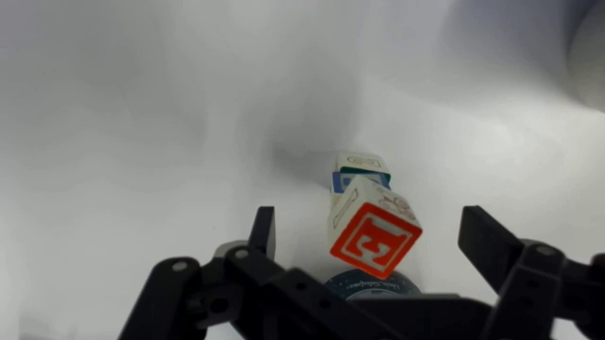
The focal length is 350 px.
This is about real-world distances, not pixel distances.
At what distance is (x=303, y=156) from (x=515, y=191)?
5.82 inches

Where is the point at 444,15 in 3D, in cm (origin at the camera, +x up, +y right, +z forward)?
(8.9, 7.9, 19.7)

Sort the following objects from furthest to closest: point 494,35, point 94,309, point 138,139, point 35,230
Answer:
1. point 94,309
2. point 35,230
3. point 138,139
4. point 494,35

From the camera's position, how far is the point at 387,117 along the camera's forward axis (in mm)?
220

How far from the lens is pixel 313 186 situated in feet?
0.784

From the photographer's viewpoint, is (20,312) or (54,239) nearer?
(54,239)

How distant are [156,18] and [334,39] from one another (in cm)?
10.3

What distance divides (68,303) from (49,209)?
0.088 meters

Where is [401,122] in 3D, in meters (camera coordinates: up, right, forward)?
(0.032, 0.061, 0.221)

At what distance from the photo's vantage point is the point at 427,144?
226 mm

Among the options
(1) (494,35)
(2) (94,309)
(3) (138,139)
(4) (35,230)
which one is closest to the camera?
(1) (494,35)

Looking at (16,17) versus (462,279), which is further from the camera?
(462,279)

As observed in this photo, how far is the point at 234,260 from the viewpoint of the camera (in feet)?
0.367

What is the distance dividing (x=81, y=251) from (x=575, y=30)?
360 mm

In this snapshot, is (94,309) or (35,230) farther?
(94,309)

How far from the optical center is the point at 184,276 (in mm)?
102

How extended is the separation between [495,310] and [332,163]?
159mm

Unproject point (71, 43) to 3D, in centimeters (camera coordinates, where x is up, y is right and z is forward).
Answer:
(7.7, -13.9, 20.6)

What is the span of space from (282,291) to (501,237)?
8.8cm

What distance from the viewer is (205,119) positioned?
0.222 meters

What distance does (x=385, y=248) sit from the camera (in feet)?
0.495

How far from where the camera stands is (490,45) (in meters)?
0.202

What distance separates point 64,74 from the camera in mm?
213
